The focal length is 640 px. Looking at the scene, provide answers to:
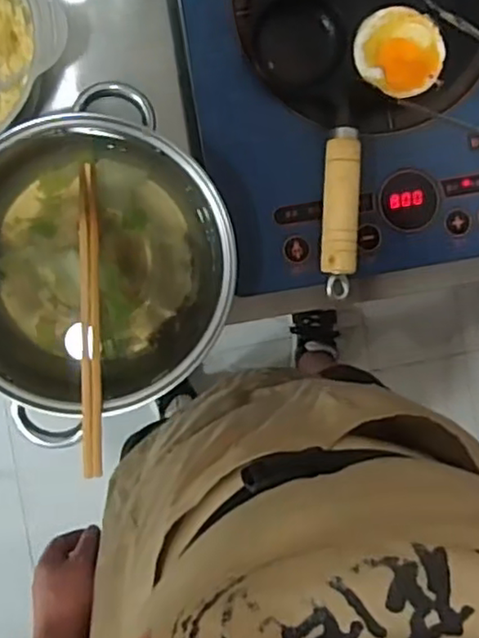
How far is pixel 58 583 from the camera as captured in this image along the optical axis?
624 mm

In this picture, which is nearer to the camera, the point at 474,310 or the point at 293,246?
the point at 293,246

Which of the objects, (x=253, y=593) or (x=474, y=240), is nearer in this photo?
(x=253, y=593)

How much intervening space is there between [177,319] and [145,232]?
0.087 meters

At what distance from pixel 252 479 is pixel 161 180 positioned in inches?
11.32

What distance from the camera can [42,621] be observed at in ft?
1.921

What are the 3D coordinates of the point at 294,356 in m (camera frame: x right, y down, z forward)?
(0.113, 0.073, 1.379)

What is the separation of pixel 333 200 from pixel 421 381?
1118 millimetres

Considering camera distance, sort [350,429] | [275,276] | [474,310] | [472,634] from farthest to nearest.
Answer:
[474,310]
[275,276]
[350,429]
[472,634]

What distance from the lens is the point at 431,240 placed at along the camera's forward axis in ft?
1.875

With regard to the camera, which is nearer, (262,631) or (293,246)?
(262,631)

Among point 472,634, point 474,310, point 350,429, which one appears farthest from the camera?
point 474,310

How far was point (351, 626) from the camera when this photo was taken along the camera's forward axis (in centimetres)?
28.7

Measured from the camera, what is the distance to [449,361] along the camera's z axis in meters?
1.553

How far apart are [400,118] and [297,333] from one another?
868mm

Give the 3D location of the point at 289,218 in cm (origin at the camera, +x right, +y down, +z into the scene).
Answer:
(4.2, -8.7, 54.6)

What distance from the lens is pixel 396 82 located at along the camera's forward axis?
52.4 centimetres

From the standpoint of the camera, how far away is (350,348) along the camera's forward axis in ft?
4.935

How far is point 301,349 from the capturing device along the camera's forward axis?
4.512 ft

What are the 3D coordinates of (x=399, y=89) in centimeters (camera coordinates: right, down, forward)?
(13.2, -19.1, 52.6)

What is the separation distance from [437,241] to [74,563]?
18.09 inches

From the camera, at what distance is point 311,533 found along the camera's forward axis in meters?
0.326

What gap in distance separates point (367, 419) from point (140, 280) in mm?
242
